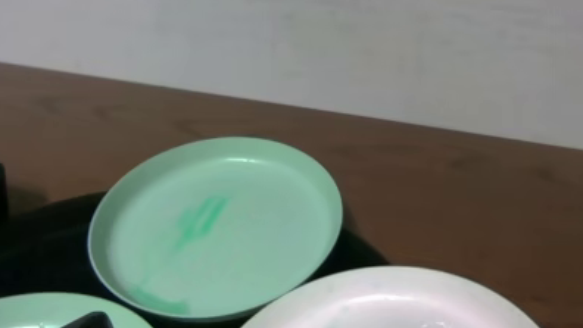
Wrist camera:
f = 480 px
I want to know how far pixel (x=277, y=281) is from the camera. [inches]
Somewhere near 13.0 inches.
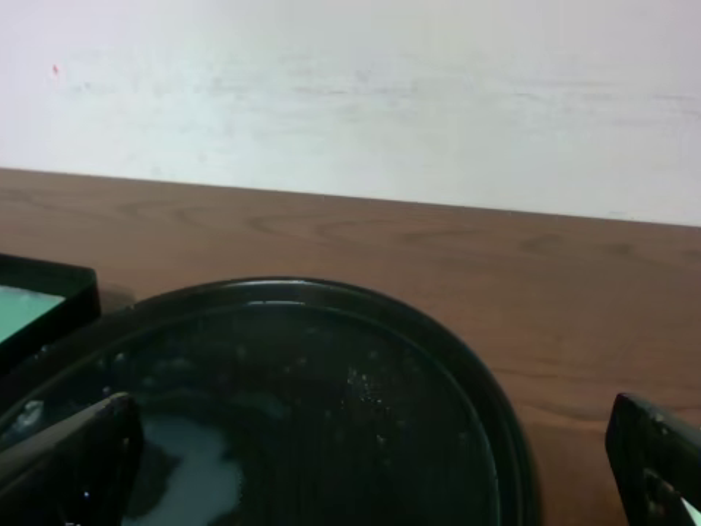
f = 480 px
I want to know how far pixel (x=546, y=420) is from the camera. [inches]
Somewhere near 11.8 inches.
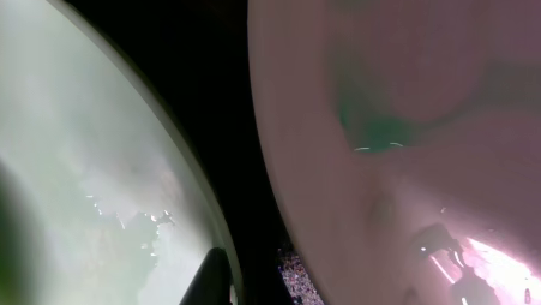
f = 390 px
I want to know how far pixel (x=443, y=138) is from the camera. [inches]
Somewhere near 3.2 inches.
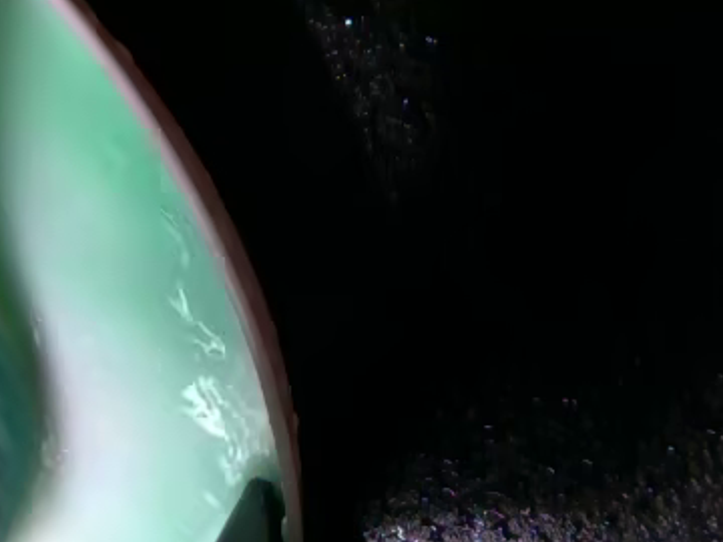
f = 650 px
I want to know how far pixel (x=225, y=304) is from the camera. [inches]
Somewhere near 3.4 inches.
